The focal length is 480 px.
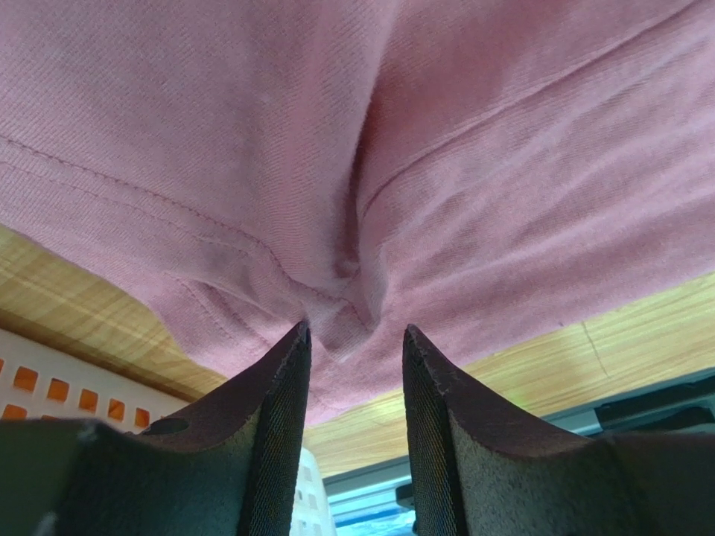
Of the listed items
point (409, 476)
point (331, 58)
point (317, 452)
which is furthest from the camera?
point (409, 476)

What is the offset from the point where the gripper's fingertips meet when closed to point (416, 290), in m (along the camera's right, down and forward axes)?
(0.019, -0.013, 0.005)

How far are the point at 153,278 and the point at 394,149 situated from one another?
3.07 inches

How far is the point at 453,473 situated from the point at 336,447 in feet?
0.733

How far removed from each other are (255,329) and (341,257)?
0.043 metres

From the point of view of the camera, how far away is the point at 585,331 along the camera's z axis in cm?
19.0

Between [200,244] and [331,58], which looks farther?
[200,244]

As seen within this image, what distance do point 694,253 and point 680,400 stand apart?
5.55 inches

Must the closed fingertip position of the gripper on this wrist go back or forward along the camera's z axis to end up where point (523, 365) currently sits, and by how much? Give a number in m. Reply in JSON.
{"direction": "forward", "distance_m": 0.059}

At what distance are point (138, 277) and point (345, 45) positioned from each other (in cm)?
8.7

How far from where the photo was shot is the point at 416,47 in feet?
0.320

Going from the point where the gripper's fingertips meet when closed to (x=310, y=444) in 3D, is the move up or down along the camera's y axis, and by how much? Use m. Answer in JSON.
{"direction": "down", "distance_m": 0.076}

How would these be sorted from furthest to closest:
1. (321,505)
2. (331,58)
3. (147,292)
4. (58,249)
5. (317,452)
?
(317,452) > (321,505) > (147,292) > (58,249) > (331,58)

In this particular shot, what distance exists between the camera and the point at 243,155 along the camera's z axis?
0.360ft

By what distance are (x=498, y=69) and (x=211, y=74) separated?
57mm

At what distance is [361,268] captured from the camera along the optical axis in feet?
0.447

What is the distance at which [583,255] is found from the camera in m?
0.147

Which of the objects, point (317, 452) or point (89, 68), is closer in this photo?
point (89, 68)

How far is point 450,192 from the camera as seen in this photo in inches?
4.63

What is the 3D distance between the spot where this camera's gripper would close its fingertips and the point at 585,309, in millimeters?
77

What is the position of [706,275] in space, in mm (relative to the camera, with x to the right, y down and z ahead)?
(121, 2, 165)

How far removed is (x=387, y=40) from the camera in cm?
9.2

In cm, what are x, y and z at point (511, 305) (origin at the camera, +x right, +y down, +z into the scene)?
(5.1, 1.3, 16.0)

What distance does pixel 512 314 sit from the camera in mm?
162

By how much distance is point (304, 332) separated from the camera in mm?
134

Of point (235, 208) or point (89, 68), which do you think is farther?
point (235, 208)

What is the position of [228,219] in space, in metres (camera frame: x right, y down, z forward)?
(-0.033, -0.012, 0.125)
